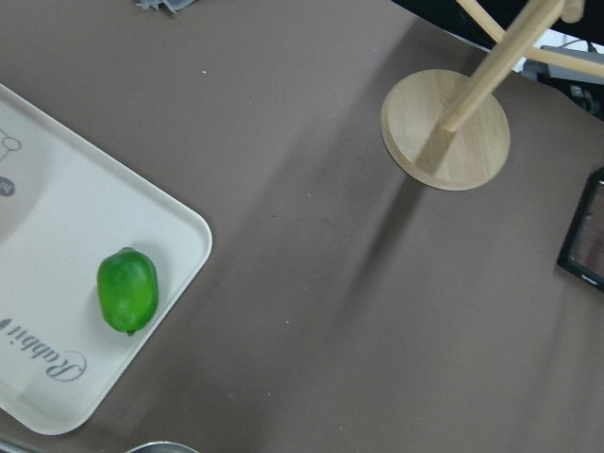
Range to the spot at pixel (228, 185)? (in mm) The depth is 444 millimeters.
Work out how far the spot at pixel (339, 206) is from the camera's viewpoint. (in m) Somewhere near 0.452 meters.
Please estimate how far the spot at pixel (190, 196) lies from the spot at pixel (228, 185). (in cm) 4.0 centimeters
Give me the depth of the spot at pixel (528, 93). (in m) Depth: 0.530 meters.
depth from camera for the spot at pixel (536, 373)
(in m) I'd estimate 0.421 meters.
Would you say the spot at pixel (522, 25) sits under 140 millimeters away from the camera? No
